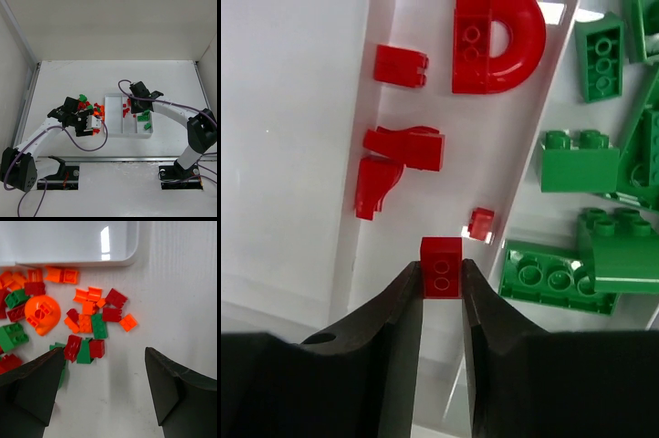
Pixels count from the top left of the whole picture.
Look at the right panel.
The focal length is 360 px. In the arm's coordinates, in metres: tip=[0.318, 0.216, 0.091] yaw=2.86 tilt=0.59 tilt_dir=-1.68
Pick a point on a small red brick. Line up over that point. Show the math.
Small red brick: pixel (441, 265)
Spot straight below the gripper: (442, 268)
Error right in the picture ≈ 0.000 m
Error up in the picture ≈ 0.004 m
Picture right, in the arm's axes = (cos(yaw), sin(yaw)) = (cos(2.86), sin(2.86)) = (-0.961, 0.278)
Picture up, in the arm's axes = (-sin(yaw), cos(yaw)) = (-0.278, -0.961)
Move = error right × picture right + error up × picture up = 0.000 × (-0.961, 0.278) + 0.004 × (-0.278, -0.961) = (-0.001, -0.004) m
Target = tip + move = (0.318, 0.216) + (-0.001, -0.004) = (0.317, 0.212) m
Distance to move = √((-0.001)² + (-0.004)²) = 0.004 m
Already lined up (within 0.02 m)? 0.004 < 0.02, so yes
